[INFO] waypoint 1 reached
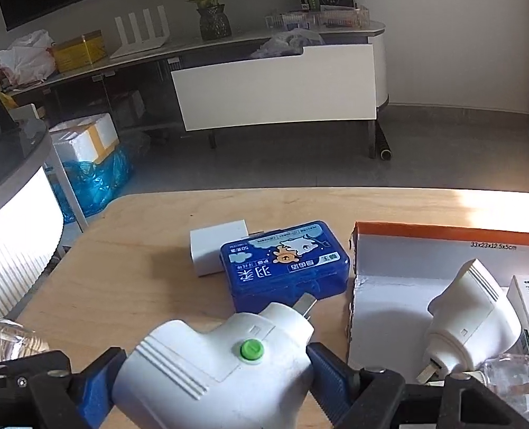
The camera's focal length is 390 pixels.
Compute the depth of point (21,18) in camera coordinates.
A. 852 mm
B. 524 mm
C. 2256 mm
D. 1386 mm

D

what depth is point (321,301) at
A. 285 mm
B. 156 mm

A

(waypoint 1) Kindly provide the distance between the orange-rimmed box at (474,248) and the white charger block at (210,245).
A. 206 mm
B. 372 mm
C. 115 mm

A

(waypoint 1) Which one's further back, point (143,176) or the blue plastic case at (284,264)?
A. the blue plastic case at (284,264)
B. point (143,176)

B

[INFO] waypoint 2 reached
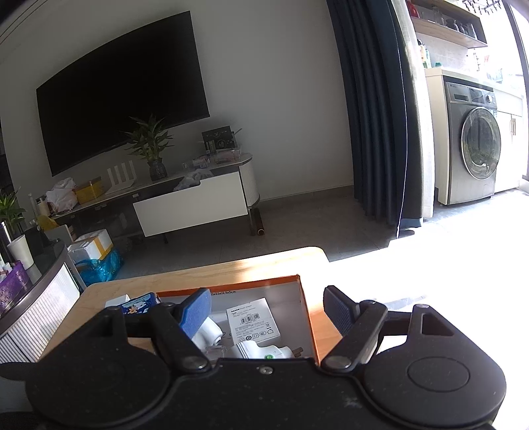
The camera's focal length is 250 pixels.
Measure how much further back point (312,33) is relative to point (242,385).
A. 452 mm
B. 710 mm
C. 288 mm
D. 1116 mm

D

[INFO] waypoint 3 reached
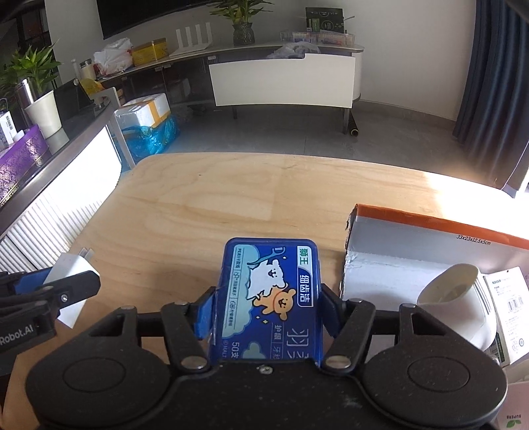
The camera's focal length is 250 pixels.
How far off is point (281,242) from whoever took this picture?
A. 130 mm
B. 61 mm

A

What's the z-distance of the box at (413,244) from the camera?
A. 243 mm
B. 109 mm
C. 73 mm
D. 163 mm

D

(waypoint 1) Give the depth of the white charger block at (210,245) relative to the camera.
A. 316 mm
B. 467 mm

A

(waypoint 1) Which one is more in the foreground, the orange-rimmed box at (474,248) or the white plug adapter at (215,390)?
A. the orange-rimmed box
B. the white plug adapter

B

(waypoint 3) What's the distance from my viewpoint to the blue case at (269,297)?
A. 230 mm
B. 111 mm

B

